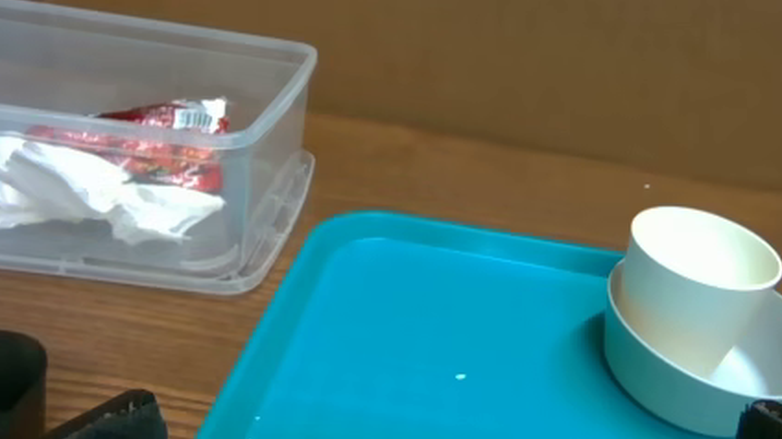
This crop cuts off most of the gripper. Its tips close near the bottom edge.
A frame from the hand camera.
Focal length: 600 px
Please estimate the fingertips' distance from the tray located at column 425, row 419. 0.216m.
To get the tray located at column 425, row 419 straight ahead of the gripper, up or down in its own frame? Down.
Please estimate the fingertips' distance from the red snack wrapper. 0.282m.
